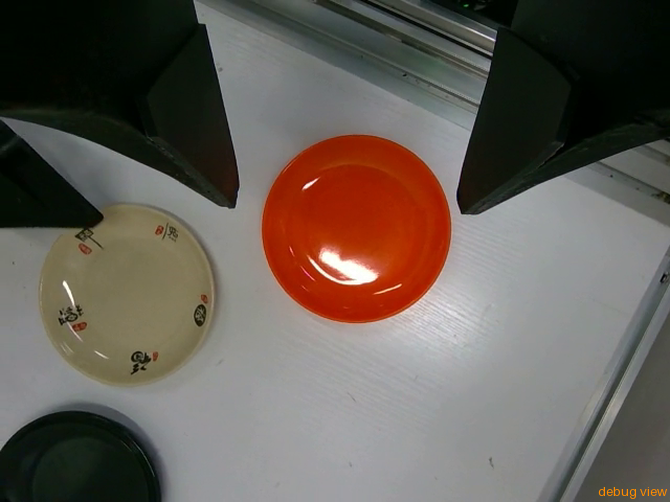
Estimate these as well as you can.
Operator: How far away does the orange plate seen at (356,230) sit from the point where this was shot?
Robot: 0.339 meters.
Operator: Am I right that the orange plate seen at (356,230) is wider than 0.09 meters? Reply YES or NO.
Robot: YES.
